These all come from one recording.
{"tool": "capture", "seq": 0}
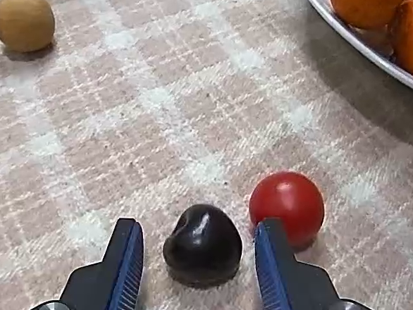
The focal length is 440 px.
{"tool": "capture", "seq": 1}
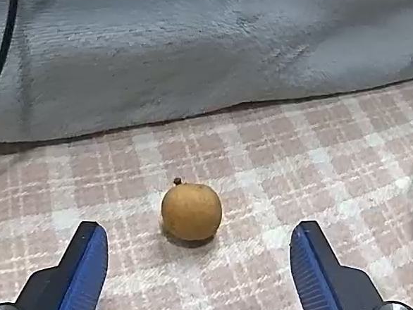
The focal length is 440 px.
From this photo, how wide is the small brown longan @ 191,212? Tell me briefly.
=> 1.1 inches
